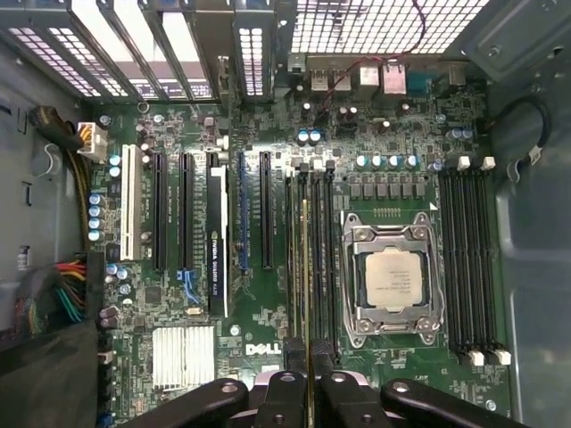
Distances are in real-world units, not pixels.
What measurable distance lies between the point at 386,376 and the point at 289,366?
0.551 feet

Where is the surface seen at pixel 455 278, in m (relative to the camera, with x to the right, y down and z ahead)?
(0.133, 0.047, 0.275)

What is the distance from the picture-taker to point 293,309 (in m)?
0.27

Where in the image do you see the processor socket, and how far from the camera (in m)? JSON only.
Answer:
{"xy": [393, 277], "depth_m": 0.268}

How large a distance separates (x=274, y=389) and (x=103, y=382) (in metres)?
0.21

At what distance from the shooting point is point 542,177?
0.793ft

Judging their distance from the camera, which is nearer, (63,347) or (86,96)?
(63,347)

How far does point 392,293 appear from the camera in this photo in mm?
267

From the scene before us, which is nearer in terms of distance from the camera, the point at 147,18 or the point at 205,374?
the point at 147,18

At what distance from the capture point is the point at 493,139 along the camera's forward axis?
0.937ft

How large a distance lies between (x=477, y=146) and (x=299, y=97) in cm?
15.3

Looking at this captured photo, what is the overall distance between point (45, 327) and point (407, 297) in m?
0.24

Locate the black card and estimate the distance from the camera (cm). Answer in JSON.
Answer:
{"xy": [217, 259], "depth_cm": 20.2}

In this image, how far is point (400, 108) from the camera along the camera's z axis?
0.28 metres

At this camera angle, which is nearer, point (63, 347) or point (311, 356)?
point (311, 356)

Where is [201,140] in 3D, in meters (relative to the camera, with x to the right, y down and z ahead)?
(-0.067, -0.062, 0.279)

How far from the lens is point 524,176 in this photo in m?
0.26

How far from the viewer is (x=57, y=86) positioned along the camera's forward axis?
24.0 centimetres

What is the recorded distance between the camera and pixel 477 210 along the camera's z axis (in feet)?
0.93
